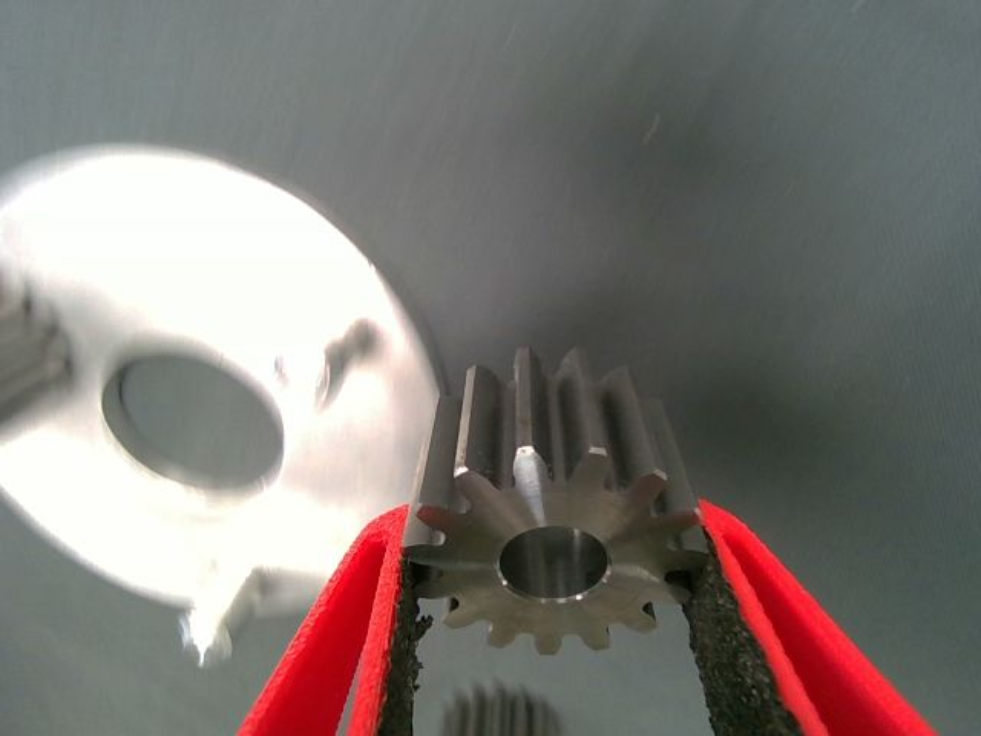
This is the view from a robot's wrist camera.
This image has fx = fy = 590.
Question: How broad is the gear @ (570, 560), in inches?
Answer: 1.5in

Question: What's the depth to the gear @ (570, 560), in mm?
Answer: 87mm

